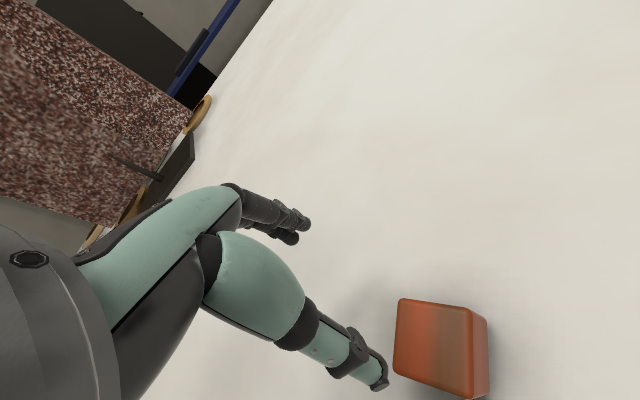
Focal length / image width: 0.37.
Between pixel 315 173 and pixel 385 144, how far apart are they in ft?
0.366

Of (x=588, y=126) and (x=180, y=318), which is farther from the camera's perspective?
(x=588, y=126)

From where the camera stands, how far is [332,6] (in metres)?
0.618

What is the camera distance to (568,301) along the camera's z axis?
0.496ft

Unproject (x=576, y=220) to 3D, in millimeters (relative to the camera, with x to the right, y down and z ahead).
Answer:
(166, 13, 164)

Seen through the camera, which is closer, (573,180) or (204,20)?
(573,180)

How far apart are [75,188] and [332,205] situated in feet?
3.246

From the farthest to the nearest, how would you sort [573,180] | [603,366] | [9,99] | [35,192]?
1. [35,192]
2. [9,99]
3. [573,180]
4. [603,366]

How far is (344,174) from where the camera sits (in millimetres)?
329

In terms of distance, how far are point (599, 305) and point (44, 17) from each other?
1094 millimetres

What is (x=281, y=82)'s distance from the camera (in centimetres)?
62.2

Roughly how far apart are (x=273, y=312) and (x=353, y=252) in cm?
19.7

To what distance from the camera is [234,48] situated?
3506 millimetres

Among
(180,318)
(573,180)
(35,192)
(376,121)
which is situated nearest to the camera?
(180,318)

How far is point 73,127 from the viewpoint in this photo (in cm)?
76.2

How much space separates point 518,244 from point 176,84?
2.998 m

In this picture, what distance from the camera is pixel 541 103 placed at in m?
0.209

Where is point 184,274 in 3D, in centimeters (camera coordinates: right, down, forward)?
(-3.3, 1.8, 6.2)

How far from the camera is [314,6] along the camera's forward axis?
70.9cm

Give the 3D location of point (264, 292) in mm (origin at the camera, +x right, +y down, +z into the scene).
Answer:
(-17, 28, 76)

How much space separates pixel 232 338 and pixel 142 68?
344.7cm

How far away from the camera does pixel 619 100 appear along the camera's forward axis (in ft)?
0.578

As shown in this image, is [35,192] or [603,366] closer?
[603,366]
